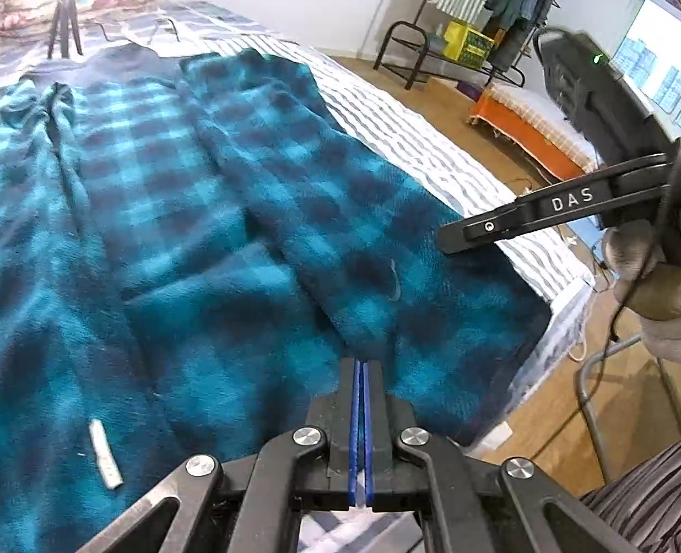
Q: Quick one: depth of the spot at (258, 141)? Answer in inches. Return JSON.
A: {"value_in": 11.4}
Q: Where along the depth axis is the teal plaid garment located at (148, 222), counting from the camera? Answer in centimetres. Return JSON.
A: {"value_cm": 20.2}
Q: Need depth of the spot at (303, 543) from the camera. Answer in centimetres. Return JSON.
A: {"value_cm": 11.8}
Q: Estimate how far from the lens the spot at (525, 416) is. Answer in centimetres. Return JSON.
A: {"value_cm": 59.5}
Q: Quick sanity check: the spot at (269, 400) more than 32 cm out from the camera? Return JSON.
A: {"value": false}
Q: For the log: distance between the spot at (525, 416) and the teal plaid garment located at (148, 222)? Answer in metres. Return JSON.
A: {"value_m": 0.736}
